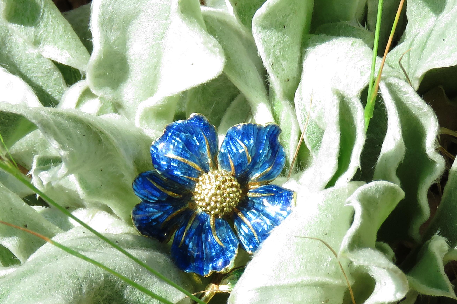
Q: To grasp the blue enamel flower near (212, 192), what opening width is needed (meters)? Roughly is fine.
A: 0.04 m
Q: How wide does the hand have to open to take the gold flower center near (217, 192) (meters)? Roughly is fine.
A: 0.01 m
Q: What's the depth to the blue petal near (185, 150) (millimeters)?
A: 199 mm
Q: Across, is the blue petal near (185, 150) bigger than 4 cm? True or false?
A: false
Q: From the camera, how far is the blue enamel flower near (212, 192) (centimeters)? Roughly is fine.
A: 20 cm
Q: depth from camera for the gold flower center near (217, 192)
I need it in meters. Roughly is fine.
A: 0.20 m
